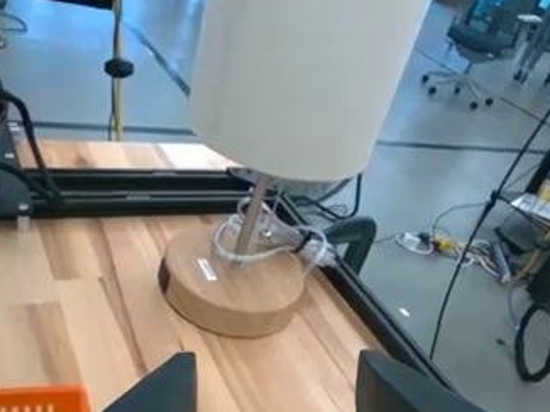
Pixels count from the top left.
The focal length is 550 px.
The lateral correction needed for the white lamp shade @ (x=310, y=31) is to the right.
To aim directly at the white lamp shade @ (x=310, y=31), the end effector must shift, in its own camera frame, up.
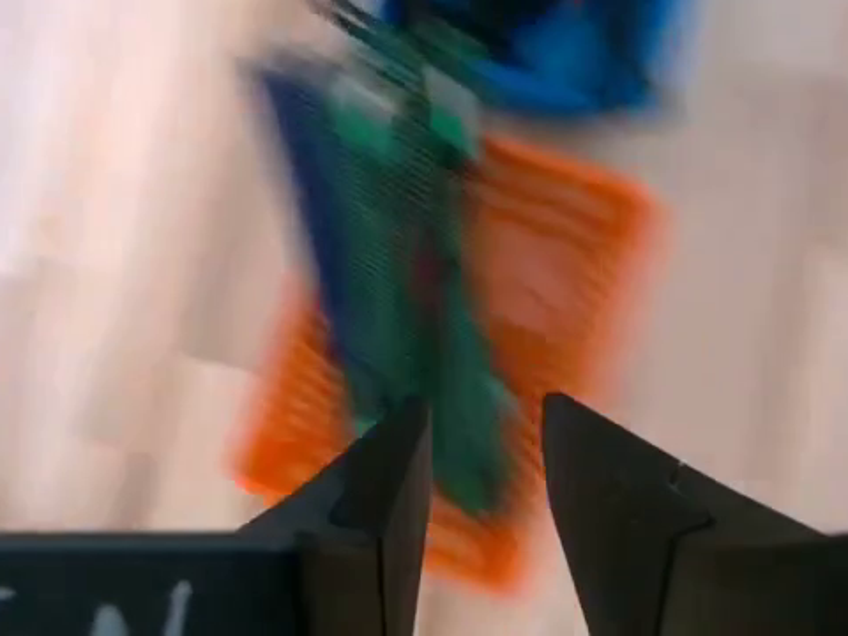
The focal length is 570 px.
The lateral correction needed for the orange basket @ (x=560, y=237) is to the right.
